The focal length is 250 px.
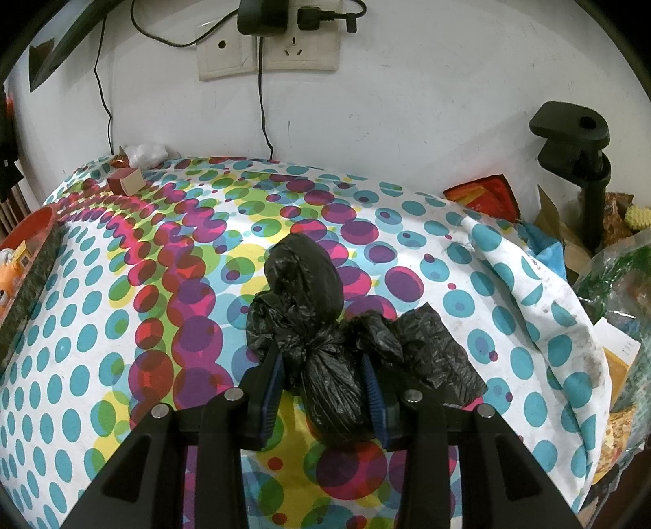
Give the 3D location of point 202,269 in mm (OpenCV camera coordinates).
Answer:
(-85, -9, 164)

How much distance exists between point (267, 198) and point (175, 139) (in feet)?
0.72

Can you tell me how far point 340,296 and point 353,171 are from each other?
197 mm

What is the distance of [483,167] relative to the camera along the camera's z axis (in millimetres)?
199

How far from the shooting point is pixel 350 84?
0.18m

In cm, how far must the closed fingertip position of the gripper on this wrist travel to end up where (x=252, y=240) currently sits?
10.2

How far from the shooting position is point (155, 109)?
0.24m

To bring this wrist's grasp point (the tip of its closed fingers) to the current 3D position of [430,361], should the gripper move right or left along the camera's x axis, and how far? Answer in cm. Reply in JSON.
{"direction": "right", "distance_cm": 4.4}

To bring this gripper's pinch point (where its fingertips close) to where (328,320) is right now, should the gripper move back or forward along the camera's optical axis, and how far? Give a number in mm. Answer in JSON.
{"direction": "back", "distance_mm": 26}

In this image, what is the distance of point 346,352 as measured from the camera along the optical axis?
3.90 inches

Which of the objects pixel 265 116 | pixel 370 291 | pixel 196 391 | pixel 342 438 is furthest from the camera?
pixel 265 116

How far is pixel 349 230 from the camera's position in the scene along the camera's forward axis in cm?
19.4

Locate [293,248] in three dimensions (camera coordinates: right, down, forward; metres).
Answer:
(-0.012, -0.013, 0.102)

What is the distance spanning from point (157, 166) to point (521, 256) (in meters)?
0.45

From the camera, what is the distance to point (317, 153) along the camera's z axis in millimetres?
253

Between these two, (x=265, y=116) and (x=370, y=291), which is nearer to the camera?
(x=370, y=291)

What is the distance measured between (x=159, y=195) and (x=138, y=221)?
49 mm

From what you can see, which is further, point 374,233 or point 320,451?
point 374,233

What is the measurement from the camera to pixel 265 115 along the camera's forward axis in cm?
23.1

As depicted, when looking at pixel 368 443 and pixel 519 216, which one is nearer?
pixel 368 443

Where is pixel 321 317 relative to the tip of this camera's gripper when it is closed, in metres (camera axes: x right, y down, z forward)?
(-0.001, -0.022, -0.029)

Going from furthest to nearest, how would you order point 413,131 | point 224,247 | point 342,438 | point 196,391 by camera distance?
point 413,131
point 224,247
point 196,391
point 342,438

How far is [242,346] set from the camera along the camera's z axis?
0.425ft

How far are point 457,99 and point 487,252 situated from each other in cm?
15.0

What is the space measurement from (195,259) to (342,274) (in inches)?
4.29

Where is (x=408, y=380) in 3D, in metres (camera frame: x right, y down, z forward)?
(0.032, 0.036, 0.083)

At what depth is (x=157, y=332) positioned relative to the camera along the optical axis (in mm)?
130
